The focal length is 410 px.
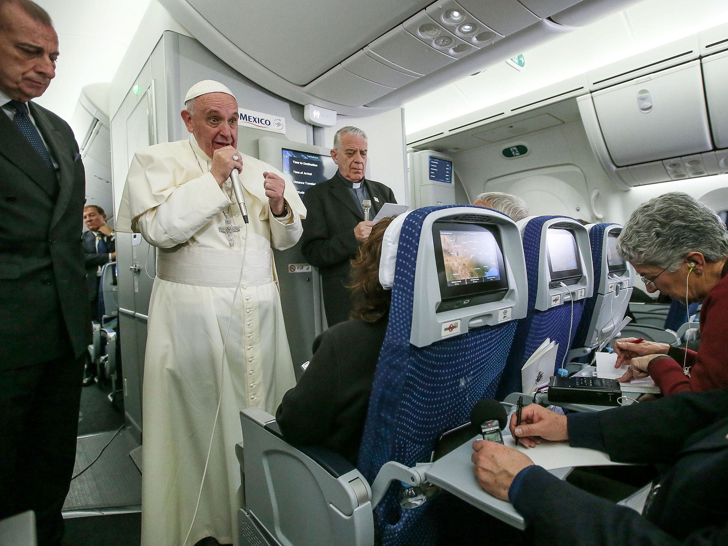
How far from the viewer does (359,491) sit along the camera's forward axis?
1.03 meters

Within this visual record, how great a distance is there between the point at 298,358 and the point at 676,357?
2.37 m

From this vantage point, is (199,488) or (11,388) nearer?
(11,388)

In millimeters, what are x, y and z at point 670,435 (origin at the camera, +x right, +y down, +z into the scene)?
(873, 464, 1177)

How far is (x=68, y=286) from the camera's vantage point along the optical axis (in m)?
1.59

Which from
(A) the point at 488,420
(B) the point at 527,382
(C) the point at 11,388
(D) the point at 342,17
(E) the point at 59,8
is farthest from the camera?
(E) the point at 59,8

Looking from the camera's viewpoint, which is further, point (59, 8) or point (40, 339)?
point (59, 8)

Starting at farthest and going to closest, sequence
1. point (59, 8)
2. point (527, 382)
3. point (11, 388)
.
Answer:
point (59, 8) → point (527, 382) → point (11, 388)

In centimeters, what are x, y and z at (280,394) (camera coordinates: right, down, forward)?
(-44, 64, 217)

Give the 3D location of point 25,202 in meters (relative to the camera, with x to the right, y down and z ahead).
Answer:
(-1.20, -0.25, 1.47)

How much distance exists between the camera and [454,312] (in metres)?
1.12

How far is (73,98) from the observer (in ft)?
14.5

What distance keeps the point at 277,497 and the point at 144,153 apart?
1599 mm

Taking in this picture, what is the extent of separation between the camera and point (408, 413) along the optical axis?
3.50 feet

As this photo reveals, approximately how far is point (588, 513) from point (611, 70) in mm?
4596

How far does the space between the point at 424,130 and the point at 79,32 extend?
13.5ft

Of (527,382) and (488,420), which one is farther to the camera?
(527,382)

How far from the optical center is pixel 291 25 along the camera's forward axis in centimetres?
240

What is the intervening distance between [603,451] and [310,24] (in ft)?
8.17

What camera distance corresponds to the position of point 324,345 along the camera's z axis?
1131 millimetres

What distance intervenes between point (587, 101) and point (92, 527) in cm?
544

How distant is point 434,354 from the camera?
3.45ft

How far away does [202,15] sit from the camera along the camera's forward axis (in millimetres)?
2410
